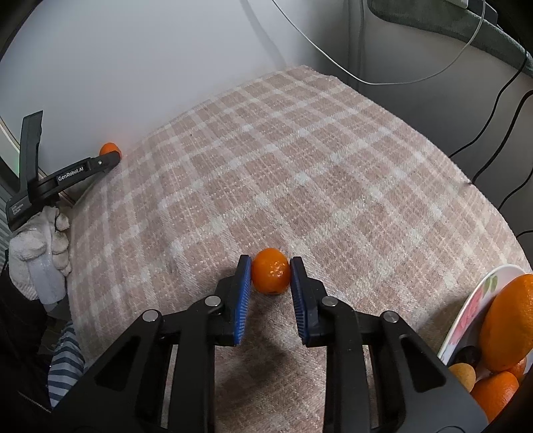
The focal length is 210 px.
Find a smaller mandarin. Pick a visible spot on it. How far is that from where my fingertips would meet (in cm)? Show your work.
Where the fingertips would meet: pixel (270, 267), depth ≈ 12.9 cm
Smaller mandarin: pixel (270, 275), depth ≈ 11.2 cm
Forward = object depth − fingertip depth = 11.2 − 12.9 = -1.7 cm
Right of the fingertips ≈ 0.0 cm
Down from the fingertips ≈ 0.0 cm
Straight-line distance = √(forward² + right² + down²) = √((-1.7)² + 0.0² + 0.0²) = 1.7 cm
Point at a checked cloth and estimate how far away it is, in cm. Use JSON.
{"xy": [299, 183], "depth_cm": 16.6}
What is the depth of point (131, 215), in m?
0.175
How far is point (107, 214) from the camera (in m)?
0.181
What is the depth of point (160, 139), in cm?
23.5
